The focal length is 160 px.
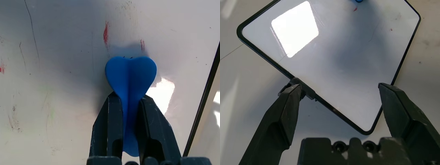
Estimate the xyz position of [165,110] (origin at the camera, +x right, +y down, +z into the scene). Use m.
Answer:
(0.056, 0.028, 0.162)

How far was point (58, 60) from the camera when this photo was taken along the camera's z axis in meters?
0.123

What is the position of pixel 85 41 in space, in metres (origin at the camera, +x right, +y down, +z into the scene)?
(-0.018, -0.030, 0.120)

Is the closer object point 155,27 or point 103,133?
point 103,133

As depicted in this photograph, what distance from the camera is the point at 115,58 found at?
4.34 inches

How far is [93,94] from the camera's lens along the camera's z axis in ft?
0.460

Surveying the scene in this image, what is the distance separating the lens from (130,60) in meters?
0.110

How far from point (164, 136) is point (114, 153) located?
0.085 ft

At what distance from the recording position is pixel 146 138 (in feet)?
0.258

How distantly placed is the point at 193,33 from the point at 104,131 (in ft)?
0.344

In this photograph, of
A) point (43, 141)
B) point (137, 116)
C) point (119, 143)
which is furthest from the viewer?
point (43, 141)

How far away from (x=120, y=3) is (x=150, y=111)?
7.3 cm

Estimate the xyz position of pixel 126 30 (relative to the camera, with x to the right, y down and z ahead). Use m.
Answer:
(0.012, -0.038, 0.119)

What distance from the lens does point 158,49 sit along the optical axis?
0.131 metres

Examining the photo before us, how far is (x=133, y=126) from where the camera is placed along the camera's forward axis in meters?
0.108

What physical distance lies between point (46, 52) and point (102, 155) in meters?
0.083

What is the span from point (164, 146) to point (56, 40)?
0.096 metres

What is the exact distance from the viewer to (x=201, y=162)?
6.2cm

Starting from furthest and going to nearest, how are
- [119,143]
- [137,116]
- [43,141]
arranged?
[43,141] → [137,116] → [119,143]

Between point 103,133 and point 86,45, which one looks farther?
point 86,45

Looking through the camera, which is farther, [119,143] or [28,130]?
[28,130]

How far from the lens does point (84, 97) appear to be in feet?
0.457

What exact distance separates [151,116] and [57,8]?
9.0 cm
